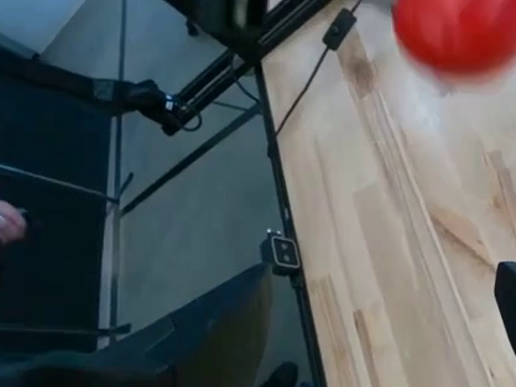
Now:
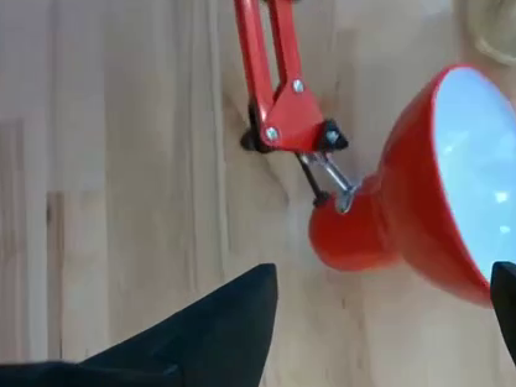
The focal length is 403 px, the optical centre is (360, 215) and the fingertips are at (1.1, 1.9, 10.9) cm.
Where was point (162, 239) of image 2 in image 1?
[425, 322]
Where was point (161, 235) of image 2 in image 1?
[423, 320]
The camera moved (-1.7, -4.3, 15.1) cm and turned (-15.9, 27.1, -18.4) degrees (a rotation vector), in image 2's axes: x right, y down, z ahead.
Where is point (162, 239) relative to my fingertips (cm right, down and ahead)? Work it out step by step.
In image 1: (425, 322)
Lens distortion: small
Corrected for the turn = (425, 322) rotated by (15.9, -27.1, 18.4) degrees = (213, 194)
Shift in x = 213 − 162 = 51 px
Pixels from centre = 213 − 360 = -147 px
Depth = (focal length × move right − pixels from centre × move ahead) ÷ shift = (403 × (-1.7) − (-147) × 15.1) ÷ 51 = (-685.1 − (-2219.7)) ÷ 51 = 1534.6 ÷ 51 = 30.1 cm
Right of the camera ≈ -15.0 cm
Down from the camera ≈ 1.8 cm
Offset = (right, down, depth) − fingertips = (-15.0, 1.8, 30.1) − (1.1, 1.9, 10.9) = (-16.1, -0.1, 19.2) cm
Is that point where the fingertips would close? no
